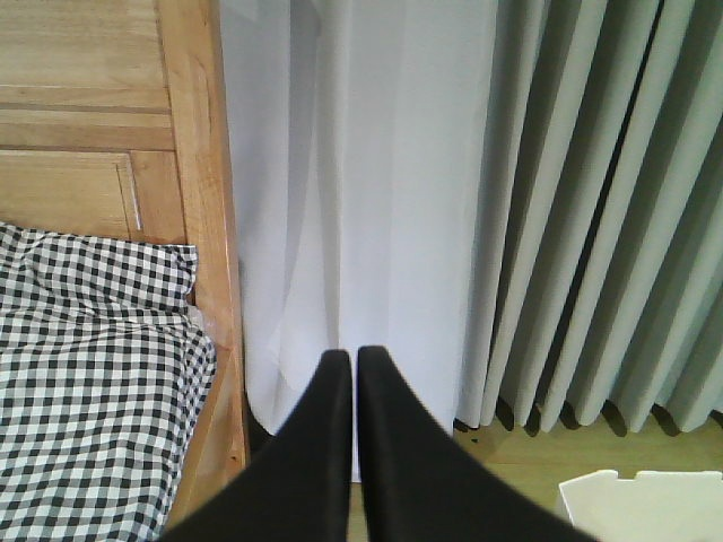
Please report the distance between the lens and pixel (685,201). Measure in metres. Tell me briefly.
Pixel (685,201) sits about 1.074 metres away.
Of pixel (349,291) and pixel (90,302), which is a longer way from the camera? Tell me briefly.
The more distant is pixel (349,291).
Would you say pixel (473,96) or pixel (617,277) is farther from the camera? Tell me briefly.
Probably pixel (617,277).
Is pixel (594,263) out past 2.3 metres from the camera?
no
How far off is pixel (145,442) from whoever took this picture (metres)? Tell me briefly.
Somewhere near 0.625 metres.
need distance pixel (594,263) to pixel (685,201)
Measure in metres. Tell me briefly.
Straight line: 0.202 metres.
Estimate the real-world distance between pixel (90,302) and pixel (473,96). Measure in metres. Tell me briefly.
Around 0.637 metres.
